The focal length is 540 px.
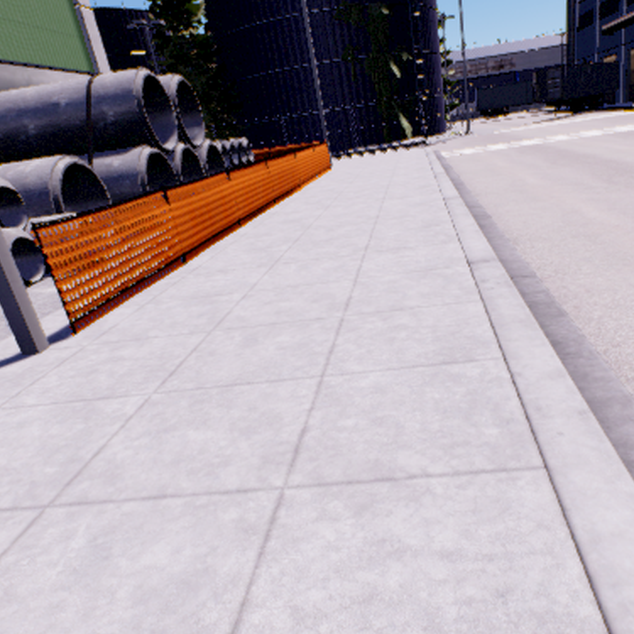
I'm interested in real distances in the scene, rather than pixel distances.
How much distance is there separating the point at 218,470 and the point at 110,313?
4127 mm

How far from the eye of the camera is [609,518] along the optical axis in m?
1.93

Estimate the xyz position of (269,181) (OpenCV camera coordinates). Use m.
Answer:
(-1.07, -3.23, 13.81)

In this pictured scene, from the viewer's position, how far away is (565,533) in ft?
6.36

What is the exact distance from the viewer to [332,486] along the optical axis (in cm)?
254

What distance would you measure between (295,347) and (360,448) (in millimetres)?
1712

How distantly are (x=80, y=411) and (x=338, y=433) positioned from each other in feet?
6.64

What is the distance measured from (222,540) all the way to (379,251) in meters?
5.38

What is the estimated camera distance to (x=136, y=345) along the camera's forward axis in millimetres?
5189

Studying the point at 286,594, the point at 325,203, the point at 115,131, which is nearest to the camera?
the point at 286,594

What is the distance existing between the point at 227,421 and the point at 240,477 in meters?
0.66

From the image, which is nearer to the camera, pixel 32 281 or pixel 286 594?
pixel 286 594

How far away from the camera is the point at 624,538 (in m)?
1.82

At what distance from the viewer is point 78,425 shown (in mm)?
3760

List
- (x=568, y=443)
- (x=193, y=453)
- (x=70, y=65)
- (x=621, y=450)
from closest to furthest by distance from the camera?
(x=568, y=443)
(x=621, y=450)
(x=193, y=453)
(x=70, y=65)

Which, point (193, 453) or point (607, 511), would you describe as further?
point (193, 453)

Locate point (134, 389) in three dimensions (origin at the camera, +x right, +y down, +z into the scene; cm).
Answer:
(-133, 56, 417)

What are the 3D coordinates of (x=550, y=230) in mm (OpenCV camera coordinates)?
(3491, -1261, 7840)

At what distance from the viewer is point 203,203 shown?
9.58 meters

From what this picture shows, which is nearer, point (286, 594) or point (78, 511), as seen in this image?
point (286, 594)

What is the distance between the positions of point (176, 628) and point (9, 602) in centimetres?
80

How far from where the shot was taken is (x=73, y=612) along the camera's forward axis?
2111 mm

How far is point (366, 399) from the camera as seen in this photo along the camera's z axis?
3313mm
